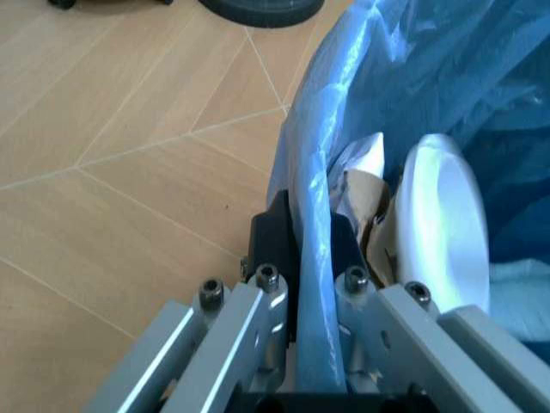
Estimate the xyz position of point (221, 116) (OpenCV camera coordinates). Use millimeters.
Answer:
(-106, -142, 576)

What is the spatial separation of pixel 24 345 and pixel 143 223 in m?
0.19

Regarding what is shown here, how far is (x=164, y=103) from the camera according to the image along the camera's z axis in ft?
1.87

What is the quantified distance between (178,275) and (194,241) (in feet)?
0.16

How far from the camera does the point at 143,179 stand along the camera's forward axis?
0.49m

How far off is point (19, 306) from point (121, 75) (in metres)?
0.38

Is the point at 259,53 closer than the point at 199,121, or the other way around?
the point at 199,121

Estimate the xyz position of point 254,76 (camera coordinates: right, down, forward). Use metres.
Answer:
(-0.041, -0.228, 0.642)

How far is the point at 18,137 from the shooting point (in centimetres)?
49.4

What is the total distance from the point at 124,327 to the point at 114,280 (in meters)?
0.06

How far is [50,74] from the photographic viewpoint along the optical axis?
565 mm

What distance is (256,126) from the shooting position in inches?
22.76

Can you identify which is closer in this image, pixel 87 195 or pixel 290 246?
pixel 290 246

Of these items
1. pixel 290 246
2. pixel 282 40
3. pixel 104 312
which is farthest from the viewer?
pixel 282 40

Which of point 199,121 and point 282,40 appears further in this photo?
point 282,40

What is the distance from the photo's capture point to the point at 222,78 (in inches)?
24.59

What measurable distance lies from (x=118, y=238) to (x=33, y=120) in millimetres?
263

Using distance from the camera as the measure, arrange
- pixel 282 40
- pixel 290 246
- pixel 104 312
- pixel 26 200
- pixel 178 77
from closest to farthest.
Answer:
pixel 290 246
pixel 104 312
pixel 26 200
pixel 178 77
pixel 282 40

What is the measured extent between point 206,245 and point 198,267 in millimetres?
30

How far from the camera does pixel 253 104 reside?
603 millimetres

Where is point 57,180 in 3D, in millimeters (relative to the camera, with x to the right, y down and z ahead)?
(-366, -36, 469)

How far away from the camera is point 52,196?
17.93 inches

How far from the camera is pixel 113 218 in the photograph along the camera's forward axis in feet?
1.49
